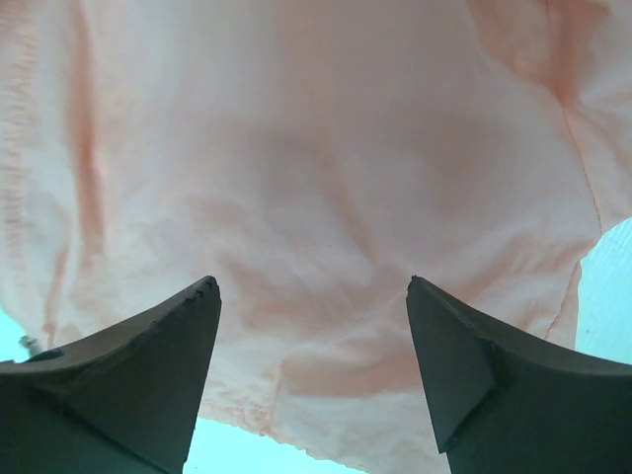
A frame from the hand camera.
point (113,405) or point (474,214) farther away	point (474,214)
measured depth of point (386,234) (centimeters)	19.5
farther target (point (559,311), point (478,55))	point (559,311)
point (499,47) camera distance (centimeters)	15.9
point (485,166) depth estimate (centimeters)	17.6
